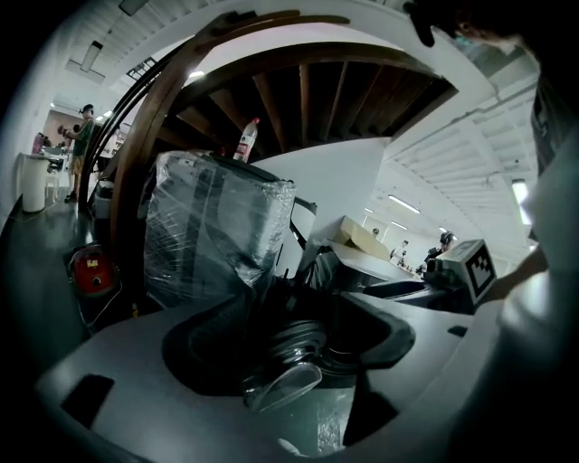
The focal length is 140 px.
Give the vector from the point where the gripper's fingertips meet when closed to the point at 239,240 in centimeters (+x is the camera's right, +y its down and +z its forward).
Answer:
(-20.1, -1.8, 37.9)

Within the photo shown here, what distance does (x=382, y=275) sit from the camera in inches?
19.05

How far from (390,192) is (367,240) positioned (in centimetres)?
334.1

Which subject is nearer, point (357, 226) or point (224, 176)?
point (224, 176)

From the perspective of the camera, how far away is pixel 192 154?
40.9 cm

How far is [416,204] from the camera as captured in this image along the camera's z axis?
3288 mm

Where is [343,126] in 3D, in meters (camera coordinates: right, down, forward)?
(0.595, -1.198, 1.282)

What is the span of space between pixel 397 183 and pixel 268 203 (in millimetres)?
3813

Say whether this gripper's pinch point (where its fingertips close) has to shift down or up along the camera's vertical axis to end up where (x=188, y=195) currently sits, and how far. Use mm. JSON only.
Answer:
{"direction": "up", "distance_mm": 182}

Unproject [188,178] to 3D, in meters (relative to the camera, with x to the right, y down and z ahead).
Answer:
(-0.378, -0.192, 0.417)

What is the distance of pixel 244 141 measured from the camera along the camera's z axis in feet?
1.701

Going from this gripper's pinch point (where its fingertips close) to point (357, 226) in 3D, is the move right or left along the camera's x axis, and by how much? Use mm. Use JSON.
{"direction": "right", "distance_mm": 686}

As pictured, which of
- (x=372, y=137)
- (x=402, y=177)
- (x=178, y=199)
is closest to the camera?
(x=178, y=199)

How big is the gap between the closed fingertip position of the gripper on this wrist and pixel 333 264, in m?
0.482

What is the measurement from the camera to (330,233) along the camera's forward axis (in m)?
1.875

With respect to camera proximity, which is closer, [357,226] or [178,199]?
[178,199]

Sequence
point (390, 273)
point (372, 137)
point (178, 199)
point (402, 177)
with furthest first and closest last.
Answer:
point (402, 177), point (372, 137), point (390, 273), point (178, 199)

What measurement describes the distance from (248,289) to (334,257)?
15.54 inches

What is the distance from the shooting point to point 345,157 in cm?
165.1

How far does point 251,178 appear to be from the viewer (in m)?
0.452

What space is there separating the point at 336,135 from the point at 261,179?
1636 millimetres

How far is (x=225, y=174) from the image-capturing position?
0.431 m

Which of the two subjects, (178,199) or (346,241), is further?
(346,241)

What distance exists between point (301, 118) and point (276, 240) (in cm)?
114.4

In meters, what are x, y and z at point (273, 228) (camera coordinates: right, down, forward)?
(-0.072, -0.009, 0.558)

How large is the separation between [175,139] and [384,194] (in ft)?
15.437

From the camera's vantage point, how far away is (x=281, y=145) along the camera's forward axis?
144.7cm
